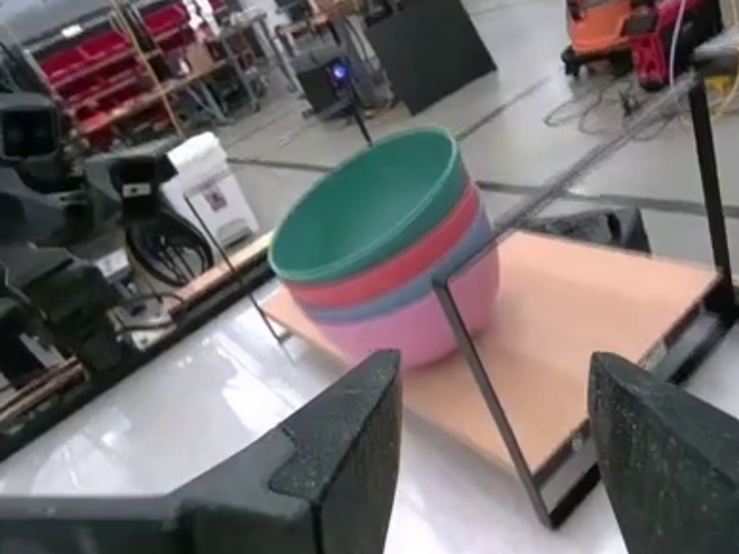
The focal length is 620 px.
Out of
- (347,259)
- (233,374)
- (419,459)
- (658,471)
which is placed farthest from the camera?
(233,374)

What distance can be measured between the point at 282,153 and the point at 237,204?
63.57 inches

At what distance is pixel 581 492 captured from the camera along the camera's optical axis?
363mm

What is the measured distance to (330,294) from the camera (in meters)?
0.40

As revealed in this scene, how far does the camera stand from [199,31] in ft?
16.93

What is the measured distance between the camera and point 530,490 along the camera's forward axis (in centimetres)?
33.7

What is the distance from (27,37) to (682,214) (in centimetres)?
470.6

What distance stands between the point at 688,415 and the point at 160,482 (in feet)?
1.85

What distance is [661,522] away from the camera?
75 millimetres

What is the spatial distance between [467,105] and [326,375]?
4.04 m

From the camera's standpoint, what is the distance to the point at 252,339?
726 millimetres

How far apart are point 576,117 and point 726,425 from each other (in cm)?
350.4

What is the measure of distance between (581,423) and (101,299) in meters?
0.60

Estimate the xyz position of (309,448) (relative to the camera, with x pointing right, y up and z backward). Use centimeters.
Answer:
(-0.7, -1.9, -7.1)

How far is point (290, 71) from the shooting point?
17.802ft

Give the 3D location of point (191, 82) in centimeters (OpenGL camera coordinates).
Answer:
(-144.4, 159.7, -524.0)

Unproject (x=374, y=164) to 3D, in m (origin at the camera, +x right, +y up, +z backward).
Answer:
(0.005, 0.087, -0.483)

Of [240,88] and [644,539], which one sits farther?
[240,88]

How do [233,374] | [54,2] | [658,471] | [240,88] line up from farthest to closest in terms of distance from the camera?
1. [240,88]
2. [54,2]
3. [233,374]
4. [658,471]

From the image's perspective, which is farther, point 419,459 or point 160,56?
point 160,56

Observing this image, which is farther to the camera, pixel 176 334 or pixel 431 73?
pixel 431 73

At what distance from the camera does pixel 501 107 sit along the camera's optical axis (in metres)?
3.97

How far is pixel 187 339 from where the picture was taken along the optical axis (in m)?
0.80
